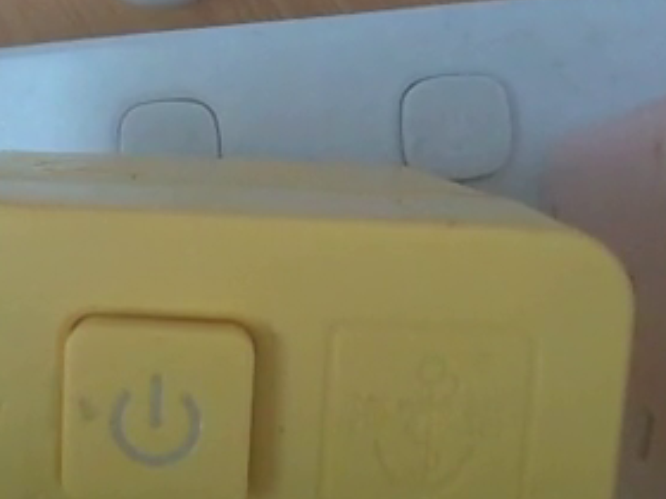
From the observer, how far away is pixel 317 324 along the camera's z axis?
0.195 ft

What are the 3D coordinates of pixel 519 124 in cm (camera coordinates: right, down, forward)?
(2.6, -1.8, 14.1)

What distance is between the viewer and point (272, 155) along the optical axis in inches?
5.49

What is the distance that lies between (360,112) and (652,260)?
0.168 ft

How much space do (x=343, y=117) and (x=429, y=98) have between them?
1.2 cm

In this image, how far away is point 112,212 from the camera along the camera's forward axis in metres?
0.057

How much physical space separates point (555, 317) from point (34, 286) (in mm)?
33

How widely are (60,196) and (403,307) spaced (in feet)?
0.081

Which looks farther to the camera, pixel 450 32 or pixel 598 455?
pixel 450 32

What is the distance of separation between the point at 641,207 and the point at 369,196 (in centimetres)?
4.0

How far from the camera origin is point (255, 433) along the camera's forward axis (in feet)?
0.197

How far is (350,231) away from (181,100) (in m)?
0.086

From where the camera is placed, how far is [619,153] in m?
0.111

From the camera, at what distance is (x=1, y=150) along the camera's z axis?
13.2 cm

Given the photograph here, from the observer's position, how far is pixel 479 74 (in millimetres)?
141

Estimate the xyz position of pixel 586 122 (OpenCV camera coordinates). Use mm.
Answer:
(35, -18, 142)

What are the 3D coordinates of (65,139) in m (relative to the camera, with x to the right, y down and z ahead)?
(-0.040, -0.017, 0.138)

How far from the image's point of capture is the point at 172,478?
0.195 ft

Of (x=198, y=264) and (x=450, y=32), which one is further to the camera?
(x=450, y=32)

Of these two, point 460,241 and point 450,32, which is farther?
point 450,32

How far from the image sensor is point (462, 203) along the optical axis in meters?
0.074
